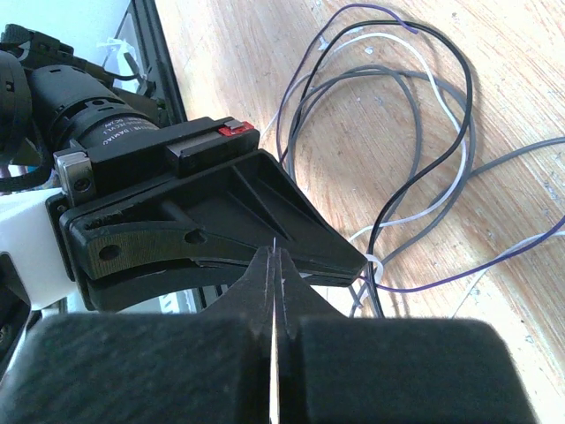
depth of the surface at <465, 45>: 19.1 centimeters.
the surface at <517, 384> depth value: 3.1 centimeters.
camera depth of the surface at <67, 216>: 12.5 centimeters.
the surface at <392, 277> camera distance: 20.9 centimeters.
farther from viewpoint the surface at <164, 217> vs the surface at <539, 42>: The surface at <539, 42>.
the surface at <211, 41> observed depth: 38.9 centimeters.
